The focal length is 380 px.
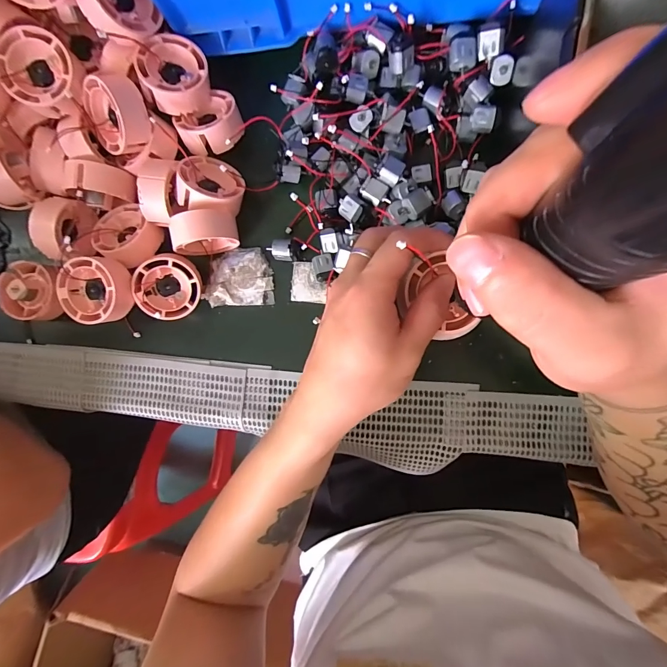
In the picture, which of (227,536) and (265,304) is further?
(265,304)

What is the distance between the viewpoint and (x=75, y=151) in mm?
321

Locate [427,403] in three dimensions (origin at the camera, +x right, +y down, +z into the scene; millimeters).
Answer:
(83, 62, 334)

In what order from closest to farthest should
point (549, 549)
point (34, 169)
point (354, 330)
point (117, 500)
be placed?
point (354, 330) < point (34, 169) < point (549, 549) < point (117, 500)

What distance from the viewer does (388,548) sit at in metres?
0.351

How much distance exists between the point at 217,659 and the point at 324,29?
48.3 centimetres

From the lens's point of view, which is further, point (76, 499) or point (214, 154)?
point (76, 499)

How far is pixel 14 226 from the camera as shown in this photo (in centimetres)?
38.9

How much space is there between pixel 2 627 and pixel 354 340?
1202 millimetres

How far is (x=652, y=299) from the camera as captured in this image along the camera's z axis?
11.2cm

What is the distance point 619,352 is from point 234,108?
1.081 feet

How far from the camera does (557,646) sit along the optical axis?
241 millimetres

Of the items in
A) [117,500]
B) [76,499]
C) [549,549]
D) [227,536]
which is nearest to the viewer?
[227,536]

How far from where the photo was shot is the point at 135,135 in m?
0.304

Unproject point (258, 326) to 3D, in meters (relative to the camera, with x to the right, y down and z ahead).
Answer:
(-0.070, -0.007, 0.351)

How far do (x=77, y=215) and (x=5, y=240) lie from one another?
10.7 centimetres

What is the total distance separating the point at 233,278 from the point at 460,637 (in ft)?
1.064

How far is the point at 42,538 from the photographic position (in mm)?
474

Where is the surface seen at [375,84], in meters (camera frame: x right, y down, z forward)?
(0.035, -0.207, 0.313)

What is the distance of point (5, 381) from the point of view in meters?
0.384

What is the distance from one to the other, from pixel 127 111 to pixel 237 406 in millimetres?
257

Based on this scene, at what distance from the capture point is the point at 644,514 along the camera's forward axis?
24.0 cm

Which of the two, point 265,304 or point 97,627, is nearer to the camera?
point 265,304
